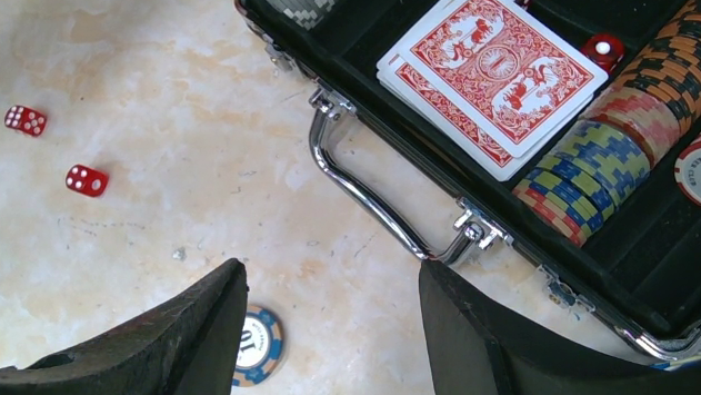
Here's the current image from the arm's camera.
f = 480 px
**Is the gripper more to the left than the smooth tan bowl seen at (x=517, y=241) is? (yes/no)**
I can't tell, because I don't see any smooth tan bowl.

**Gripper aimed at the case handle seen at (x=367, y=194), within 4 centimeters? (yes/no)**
No

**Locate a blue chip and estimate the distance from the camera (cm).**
(x=258, y=344), 26 centimeters

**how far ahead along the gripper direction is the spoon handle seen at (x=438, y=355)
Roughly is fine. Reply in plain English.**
I can't tell, because I don't see any spoon handle.

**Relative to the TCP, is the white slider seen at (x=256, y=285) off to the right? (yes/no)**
I don't see the white slider anywhere in the frame.

